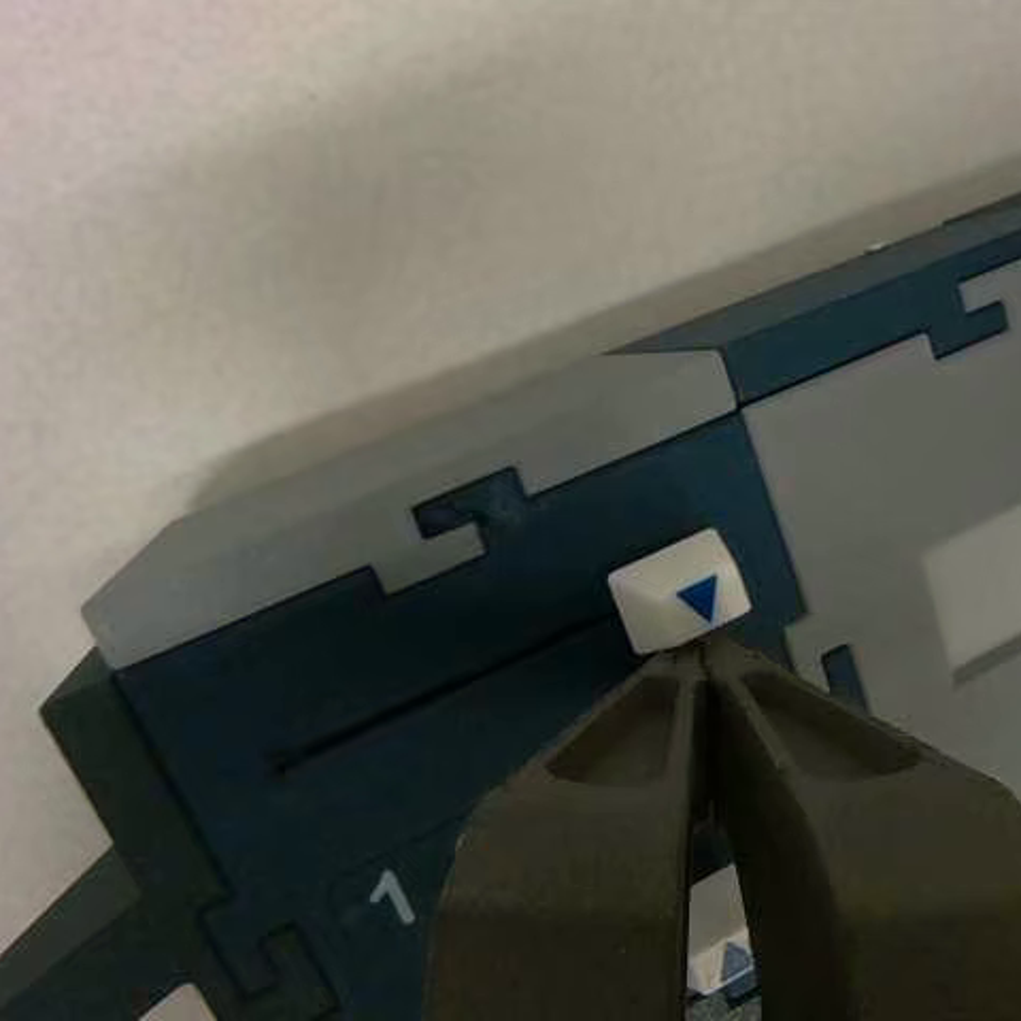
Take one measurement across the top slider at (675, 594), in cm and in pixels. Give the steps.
Real size ~ 1.9 cm
Edge pixels: (621, 618), (738, 568)
Size in pixels = sqrt((738 - 621)**2 + (618 - 568)**2) = 127 px
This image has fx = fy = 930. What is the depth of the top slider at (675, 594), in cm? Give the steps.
Distance = focal length * real size / size in pixels = 930 * 1.9 / 127 = 13.9 cm
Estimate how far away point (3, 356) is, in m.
0.189
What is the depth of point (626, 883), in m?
0.072
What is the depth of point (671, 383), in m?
0.144
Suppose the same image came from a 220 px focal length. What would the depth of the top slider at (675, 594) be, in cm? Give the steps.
Distance = focal length * real size / size in pixels = 220 * 1.9 / 127 = 3.3 cm
